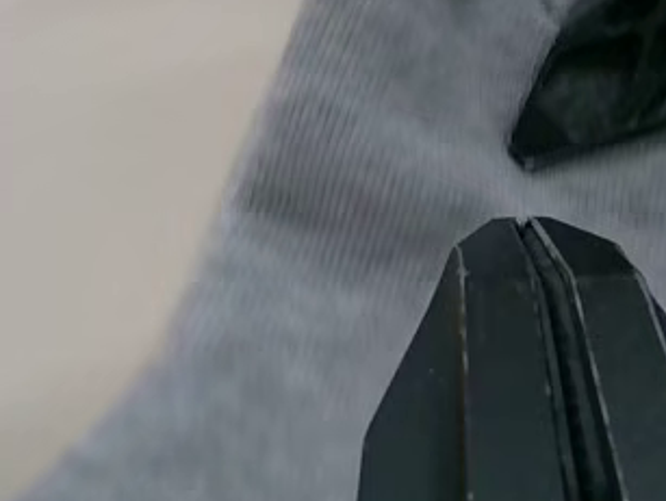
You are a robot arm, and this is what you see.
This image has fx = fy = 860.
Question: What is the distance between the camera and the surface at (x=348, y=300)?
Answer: 4.3 in

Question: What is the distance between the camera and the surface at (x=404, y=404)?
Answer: 2.7 in

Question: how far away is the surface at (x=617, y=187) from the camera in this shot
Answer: 4.8 in

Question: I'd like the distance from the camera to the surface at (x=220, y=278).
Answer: 4.3 in

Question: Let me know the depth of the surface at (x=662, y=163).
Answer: 4.9 in

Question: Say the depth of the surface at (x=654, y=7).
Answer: 5.0 in

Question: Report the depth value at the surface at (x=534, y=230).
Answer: 3.4 in

